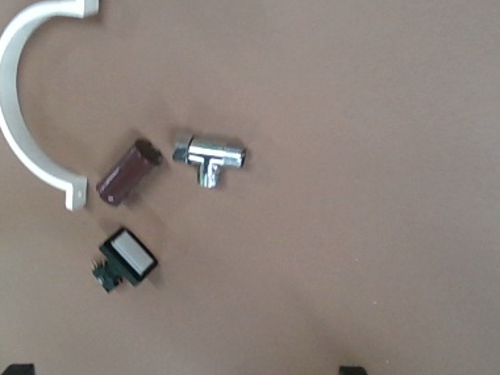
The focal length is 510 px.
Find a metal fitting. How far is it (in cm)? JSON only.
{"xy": [212, 155], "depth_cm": 40.8}
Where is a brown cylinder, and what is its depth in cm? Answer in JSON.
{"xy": [142, 157], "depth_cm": 42.6}
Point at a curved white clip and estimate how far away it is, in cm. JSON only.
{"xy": [84, 5], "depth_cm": 40.0}
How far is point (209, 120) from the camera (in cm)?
41.9
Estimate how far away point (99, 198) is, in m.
0.48
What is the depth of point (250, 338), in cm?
48.0
